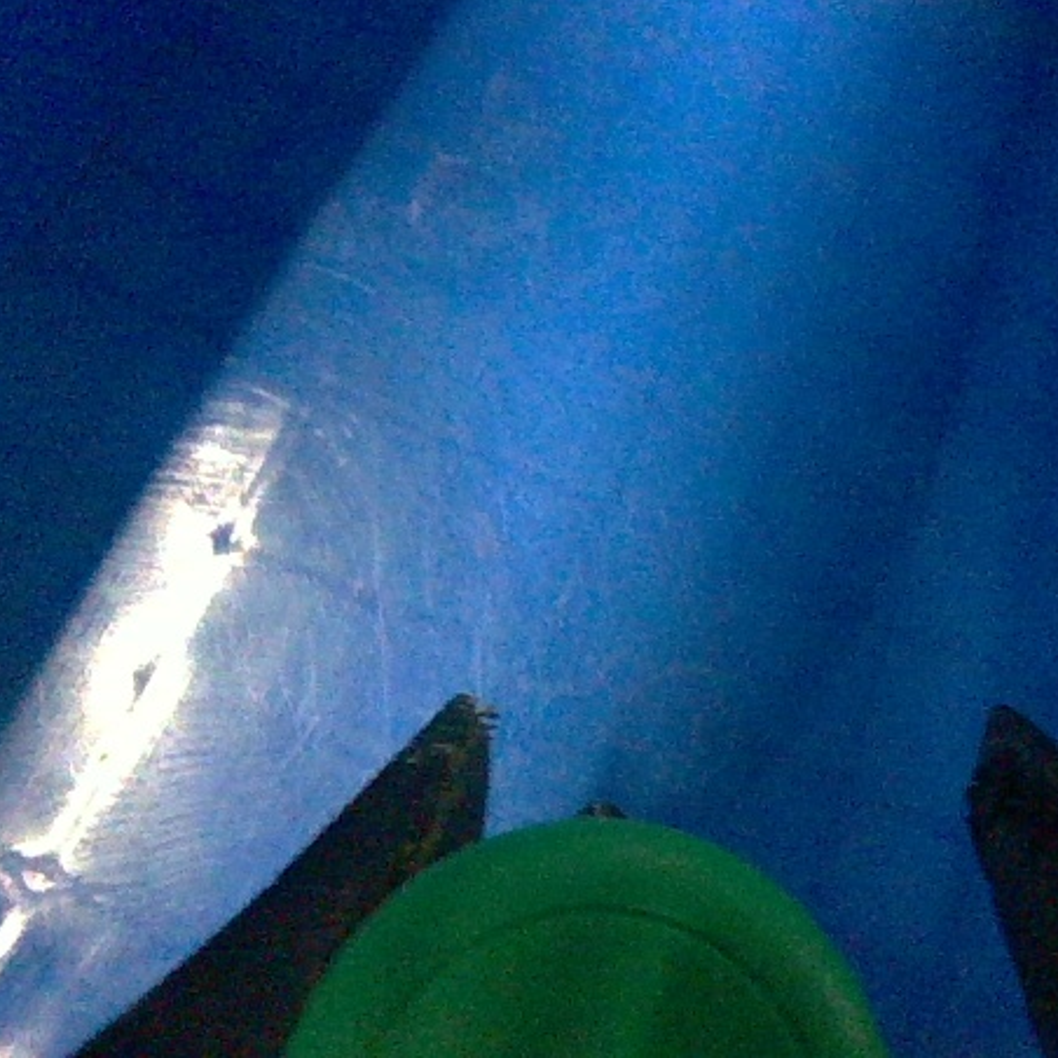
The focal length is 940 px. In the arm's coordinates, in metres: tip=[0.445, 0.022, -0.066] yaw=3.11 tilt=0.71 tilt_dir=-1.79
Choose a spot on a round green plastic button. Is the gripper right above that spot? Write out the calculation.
Round green plastic button: pixel (581, 939)
Spot straight below the gripper: (617, 698)
Offset right in the picture ~ -0.018 m
Offset up in the picture ~ -0.014 m
Picture right, in the arm's axes = (cos(yaw), sin(yaw)) = (cos(3.11), sin(3.11)) = (-1.000, 0.032)
Picture up, in the arm's axes = (-sin(yaw), cos(yaw)) = (-0.032, -1.000)
Move = offset right * picture right + offset up * picture up = -0.018 * (-1.000, 0.032) + (-0.014) * (-0.032, -1.000) = (0.018, 0.013) m
Target = tip + move = (0.445, 0.022) + (0.018, 0.013) = (0.463, 0.035) m
Length of the move = sqrt(0.018**2 + 0.013**2) = 0.022 m
Lined up (within 0.02 m)? 0.022 >= 0.02, so no
